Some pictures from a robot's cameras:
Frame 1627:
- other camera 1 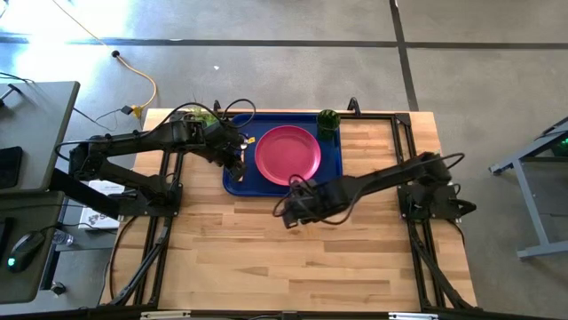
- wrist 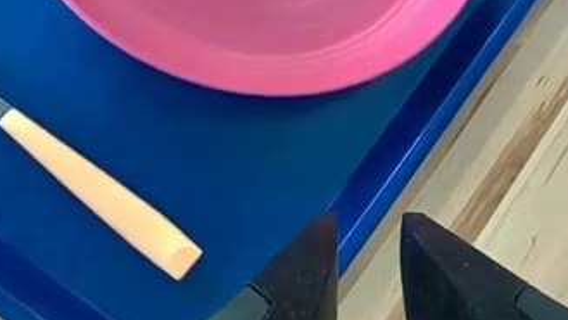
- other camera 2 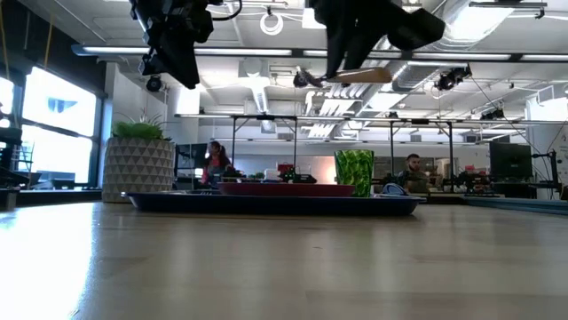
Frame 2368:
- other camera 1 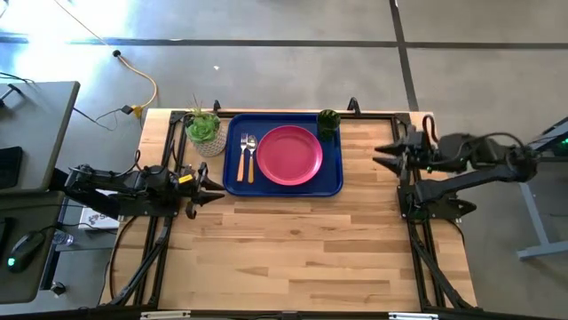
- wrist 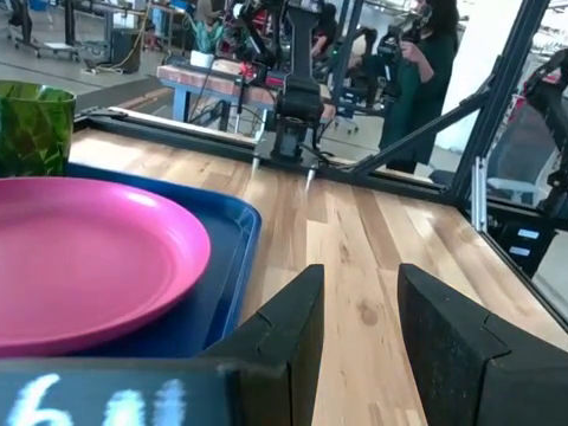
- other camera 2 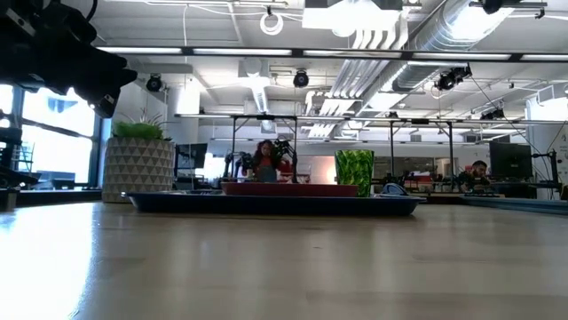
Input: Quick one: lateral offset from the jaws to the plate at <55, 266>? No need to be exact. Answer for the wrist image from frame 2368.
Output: 245 millimeters left
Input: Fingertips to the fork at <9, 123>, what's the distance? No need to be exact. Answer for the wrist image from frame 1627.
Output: 214 millimeters
